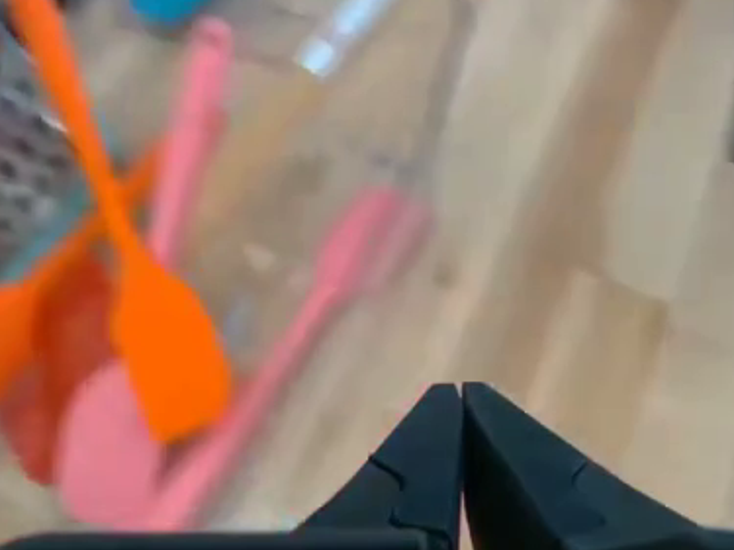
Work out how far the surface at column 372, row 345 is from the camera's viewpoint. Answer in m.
0.287 metres

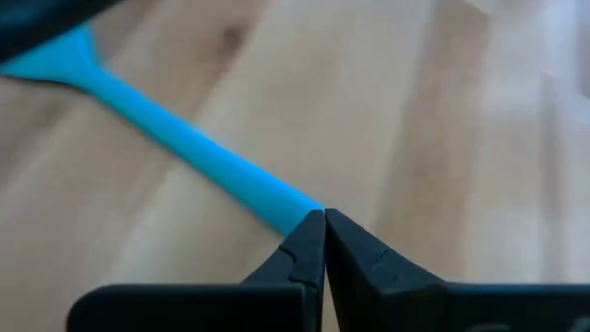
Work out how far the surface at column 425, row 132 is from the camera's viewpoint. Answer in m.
0.171 metres

